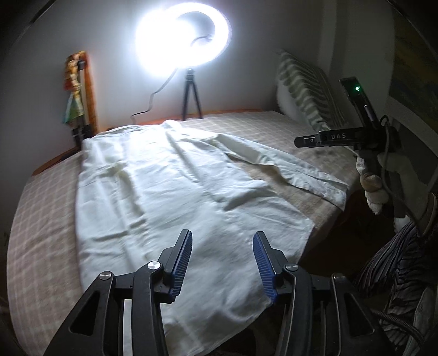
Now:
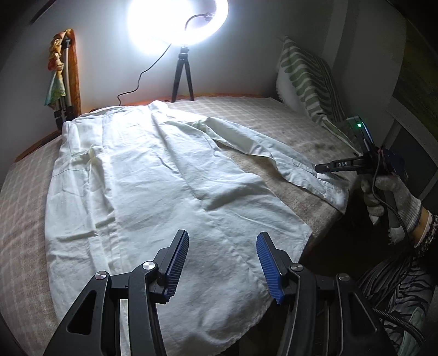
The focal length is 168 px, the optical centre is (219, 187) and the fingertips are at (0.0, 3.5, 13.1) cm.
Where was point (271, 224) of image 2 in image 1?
[278, 220]
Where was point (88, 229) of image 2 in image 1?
[121, 230]
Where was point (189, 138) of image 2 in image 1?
[204, 152]
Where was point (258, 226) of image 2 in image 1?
[268, 221]
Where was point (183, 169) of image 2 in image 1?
[202, 179]
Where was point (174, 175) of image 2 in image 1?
[194, 184]
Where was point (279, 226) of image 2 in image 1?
[285, 221]
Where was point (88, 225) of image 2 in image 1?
[121, 226]
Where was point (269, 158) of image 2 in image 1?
[274, 166]
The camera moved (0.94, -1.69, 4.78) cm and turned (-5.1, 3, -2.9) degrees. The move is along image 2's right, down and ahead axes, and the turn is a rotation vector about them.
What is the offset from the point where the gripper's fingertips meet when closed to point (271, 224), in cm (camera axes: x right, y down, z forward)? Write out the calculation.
Same point in image 1: (278, 220)
Lens distortion: small
Without the rotation = (278, 220) rotated by (5.1, -3, 2.9) degrees = (266, 207)
Shift in y = 207 - 224 = -17 px
Pixels from centre = 207 - 187 = 20 px
Depth = (focal length × move down - pixels from centre × move ahead) / shift = (168 × (-1.69) - 20 × 4.78) / (-17) = (-283.92 - 95.6) / (-17) = -379.52 / (-17) = 22.3 cm
Right of the camera ≈ 7.2 cm
Down from the camera ≈ 5.2 cm
Offset = (right, down, depth) - fingertips = (7.2, 5.2, 22.3) - (0.0, 3.5, 13.1) = (7.2, 1.7, 9.2) cm
Between the fingers? no
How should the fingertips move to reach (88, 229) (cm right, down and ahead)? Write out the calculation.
Same point in image 1: (121, 230)
Lens distortion: too large to triangulate
Depth by eye ≈ 16.3 cm
Right of the camera ≈ -17.1 cm
Down from the camera ≈ 5.4 cm
Offset = (right, down, depth) - fingertips = (-17.1, 5.4, 16.3) - (0.0, 3.5, 13.1) = (-17.1, 1.9, 3.2) cm
Between the fingers? no
